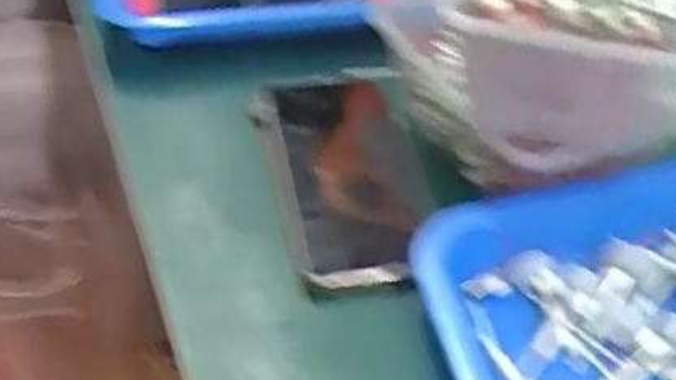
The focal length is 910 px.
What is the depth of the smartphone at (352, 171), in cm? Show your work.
Edge pixels: (318, 81), (380, 287)
Real size across the line of sight ≈ 12.0 cm
Size in pixels = √((380 − 318)² + (287 − 81)²) = 215 px
Distance = focal length × real size ÷ size in pixels = 910 × 12.0 ÷ 215 = 50.8 cm
